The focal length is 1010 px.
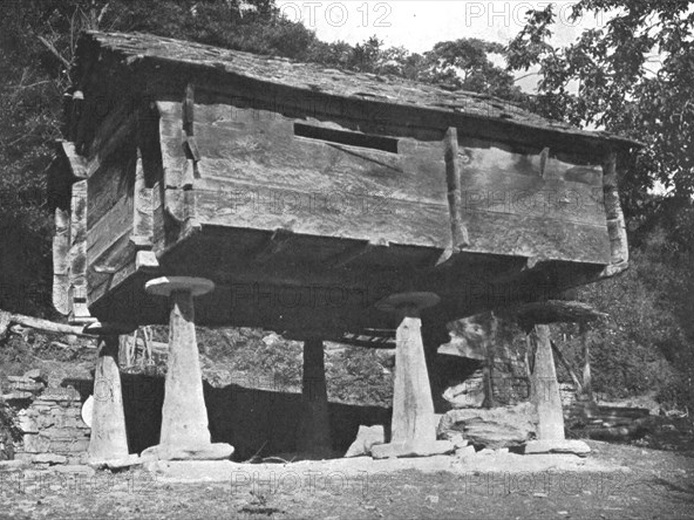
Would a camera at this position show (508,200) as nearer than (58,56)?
Yes

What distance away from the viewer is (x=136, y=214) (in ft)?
35.9

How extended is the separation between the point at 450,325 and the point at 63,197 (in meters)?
11.1

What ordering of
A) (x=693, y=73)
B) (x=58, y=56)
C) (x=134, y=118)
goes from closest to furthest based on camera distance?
(x=134, y=118), (x=693, y=73), (x=58, y=56)

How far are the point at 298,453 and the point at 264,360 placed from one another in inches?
257

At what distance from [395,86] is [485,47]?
17.4 metres

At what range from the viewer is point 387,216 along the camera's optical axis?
36.7 feet

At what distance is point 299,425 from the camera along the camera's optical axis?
15351 mm

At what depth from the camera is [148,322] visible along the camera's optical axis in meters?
13.5

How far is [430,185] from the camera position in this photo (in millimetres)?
11681

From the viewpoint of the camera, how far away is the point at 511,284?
44.1ft

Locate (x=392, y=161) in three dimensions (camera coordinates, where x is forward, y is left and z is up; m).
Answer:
(11.47, -0.51, 1.13)

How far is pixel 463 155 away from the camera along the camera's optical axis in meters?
12.0

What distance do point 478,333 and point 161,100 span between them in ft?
45.7

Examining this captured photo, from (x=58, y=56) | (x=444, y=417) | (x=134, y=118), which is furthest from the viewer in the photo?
(x=58, y=56)

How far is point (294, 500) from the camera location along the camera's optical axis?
30.3 ft

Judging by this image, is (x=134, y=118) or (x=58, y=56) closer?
(x=134, y=118)

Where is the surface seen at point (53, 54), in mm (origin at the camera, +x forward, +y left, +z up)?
(24211, 7074, 4956)

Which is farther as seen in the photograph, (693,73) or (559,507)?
(693,73)

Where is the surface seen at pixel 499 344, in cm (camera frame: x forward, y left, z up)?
(2316, -352, -196)

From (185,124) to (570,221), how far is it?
504 cm

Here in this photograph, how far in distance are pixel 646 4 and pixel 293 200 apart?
32.3ft

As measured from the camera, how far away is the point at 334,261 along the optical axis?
11.7m
